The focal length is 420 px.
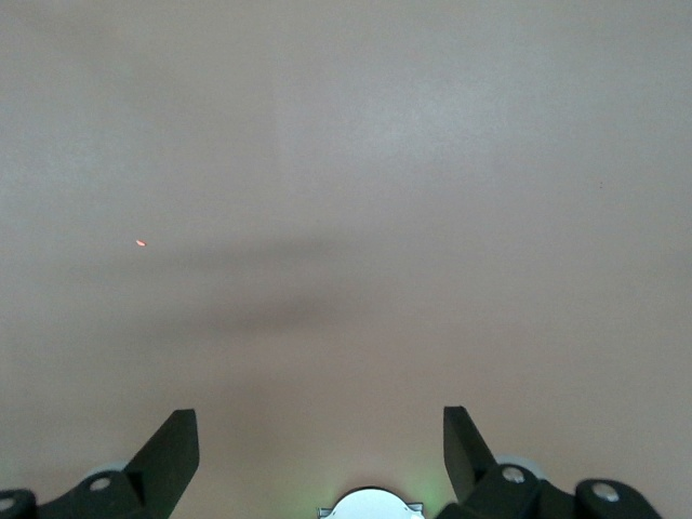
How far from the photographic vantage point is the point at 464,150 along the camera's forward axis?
0.61 m

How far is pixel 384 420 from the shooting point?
2.294ft

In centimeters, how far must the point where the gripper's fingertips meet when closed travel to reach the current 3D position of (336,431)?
58.9

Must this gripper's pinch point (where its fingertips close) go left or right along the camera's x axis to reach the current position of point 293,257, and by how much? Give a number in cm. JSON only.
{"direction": "left", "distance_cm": 7.4}

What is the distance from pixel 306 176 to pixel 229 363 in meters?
0.33

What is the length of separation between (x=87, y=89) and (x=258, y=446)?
0.62m

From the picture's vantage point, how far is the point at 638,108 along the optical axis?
59.1cm

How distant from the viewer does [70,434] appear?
721mm

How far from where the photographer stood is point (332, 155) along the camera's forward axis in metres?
0.61

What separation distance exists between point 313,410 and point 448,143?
18.78 inches

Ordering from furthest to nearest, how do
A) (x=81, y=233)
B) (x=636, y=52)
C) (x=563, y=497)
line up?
(x=81, y=233) → (x=636, y=52) → (x=563, y=497)

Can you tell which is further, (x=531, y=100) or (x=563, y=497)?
(x=531, y=100)

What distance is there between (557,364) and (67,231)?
807mm

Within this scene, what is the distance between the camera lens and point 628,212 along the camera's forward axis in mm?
620

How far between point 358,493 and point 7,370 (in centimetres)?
63.2

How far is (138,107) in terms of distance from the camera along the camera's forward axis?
0.61 metres

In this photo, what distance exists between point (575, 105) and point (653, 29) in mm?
136

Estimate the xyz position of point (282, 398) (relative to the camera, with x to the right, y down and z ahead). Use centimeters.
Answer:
(-11.0, 22.9, 69.6)

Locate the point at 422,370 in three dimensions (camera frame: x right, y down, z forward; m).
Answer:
(0.119, 0.177, 0.680)

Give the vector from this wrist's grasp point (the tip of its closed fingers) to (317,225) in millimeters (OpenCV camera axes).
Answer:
(-37, -114, 473)

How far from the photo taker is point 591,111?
593mm

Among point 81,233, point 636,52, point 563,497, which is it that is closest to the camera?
point 563,497

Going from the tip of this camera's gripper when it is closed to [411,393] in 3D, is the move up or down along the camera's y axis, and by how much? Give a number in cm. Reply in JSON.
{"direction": "down", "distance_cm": 15.8}

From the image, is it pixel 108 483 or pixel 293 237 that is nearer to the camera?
pixel 108 483

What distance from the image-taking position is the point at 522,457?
708 millimetres

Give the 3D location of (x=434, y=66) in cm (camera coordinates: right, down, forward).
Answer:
(12.0, -27.5, 58.7)

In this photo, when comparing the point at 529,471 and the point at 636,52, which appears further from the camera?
the point at 636,52
